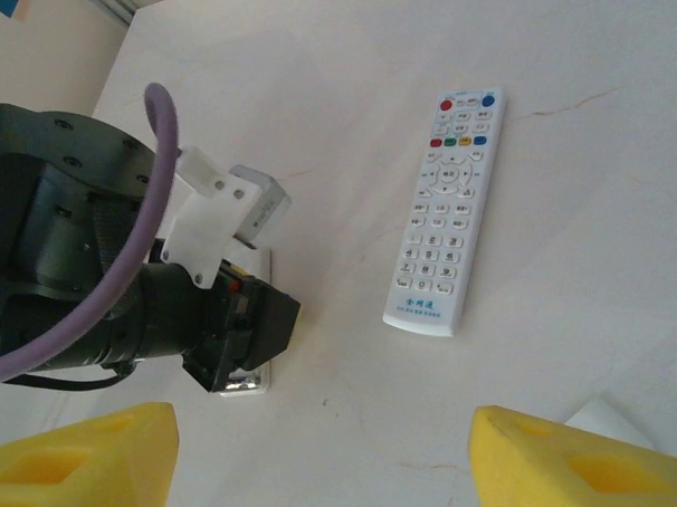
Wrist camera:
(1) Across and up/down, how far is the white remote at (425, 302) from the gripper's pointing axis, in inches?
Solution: Go 2.6 inches right and 2.9 inches down.
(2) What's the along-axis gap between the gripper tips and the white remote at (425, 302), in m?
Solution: Approximately 0.173 meters.
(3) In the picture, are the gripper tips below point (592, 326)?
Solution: Yes.
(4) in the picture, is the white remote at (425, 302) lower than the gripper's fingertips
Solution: No.
